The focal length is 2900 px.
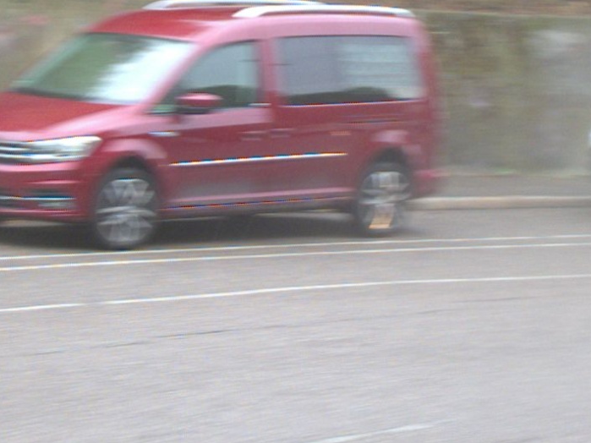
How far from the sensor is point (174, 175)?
866 inches

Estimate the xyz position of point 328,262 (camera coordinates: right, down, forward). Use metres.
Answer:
(0.25, 0.30, 21.81)

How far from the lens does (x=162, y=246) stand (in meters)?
22.1

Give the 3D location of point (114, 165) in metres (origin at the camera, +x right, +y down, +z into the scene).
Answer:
(-1.35, -0.42, 21.51)

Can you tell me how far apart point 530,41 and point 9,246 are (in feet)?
33.4

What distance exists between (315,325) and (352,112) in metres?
5.79

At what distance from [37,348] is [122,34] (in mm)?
7462

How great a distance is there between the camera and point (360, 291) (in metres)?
20.0

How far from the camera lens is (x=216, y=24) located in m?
23.0

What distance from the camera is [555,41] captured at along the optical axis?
30440 mm

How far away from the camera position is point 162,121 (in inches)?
860

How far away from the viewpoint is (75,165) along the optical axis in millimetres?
21473

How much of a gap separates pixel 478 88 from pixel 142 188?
883 cm

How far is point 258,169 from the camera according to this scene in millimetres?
22529

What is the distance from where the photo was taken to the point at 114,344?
16336mm

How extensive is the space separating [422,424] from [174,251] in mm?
8191

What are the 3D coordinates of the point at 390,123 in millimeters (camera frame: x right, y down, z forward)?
(772, -801, 23709)
